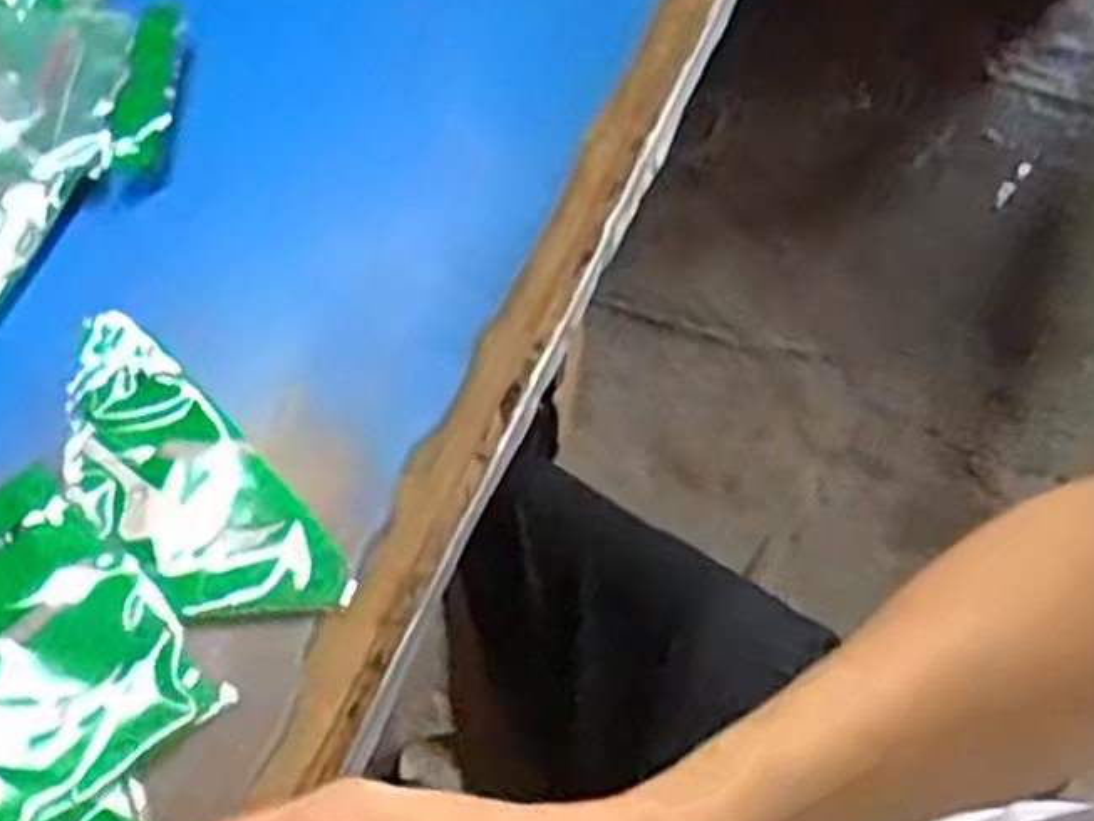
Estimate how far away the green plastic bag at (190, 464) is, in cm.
45.9
